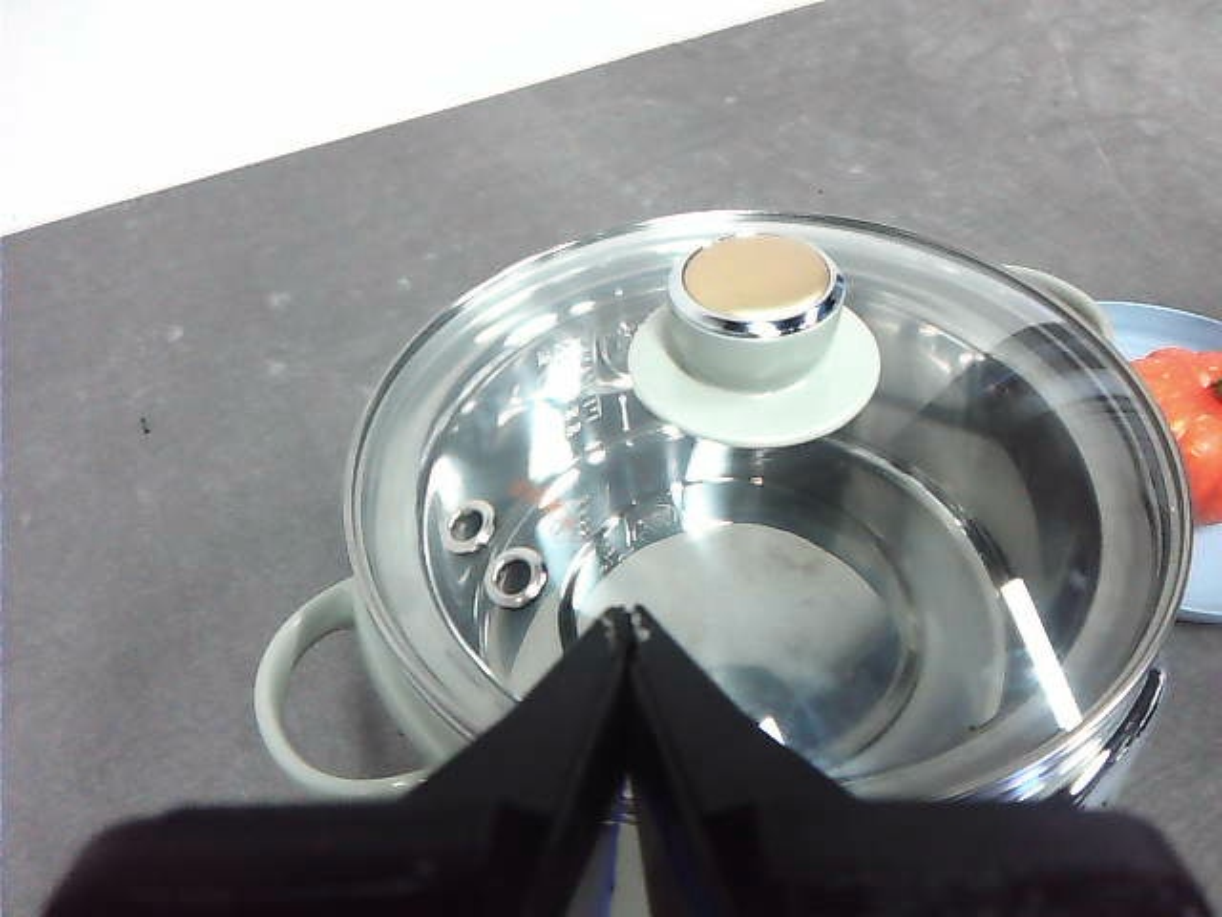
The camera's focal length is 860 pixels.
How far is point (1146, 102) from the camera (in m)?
0.678
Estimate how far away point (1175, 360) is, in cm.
39.0
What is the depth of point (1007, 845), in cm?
5.3
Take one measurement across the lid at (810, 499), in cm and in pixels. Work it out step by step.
Real size ≈ 23.5 cm
Edges: (359, 433), (1184, 555)
Size in pixels = √((1184 − 359)² + (555 − 433)²) = 834 px
